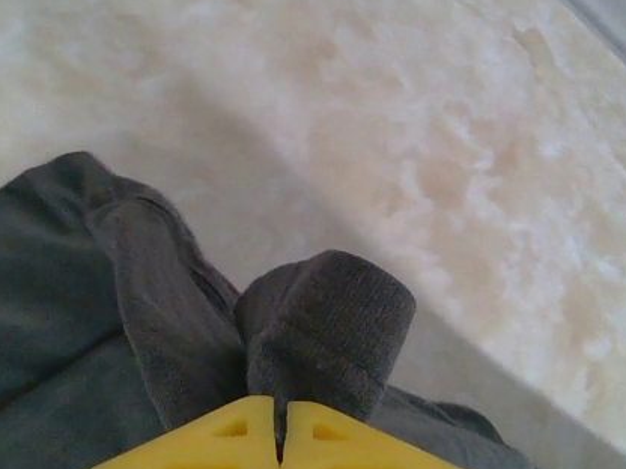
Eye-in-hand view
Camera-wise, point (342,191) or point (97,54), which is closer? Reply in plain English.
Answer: Point (97,54) is closer to the camera.
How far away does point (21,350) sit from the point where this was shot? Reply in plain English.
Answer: I'd say 24.5 cm.
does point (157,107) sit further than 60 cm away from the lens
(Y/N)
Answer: N
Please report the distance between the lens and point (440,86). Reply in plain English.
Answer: Roughly 38.6 cm.
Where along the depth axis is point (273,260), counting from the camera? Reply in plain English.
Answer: Its depth is about 31.3 cm.
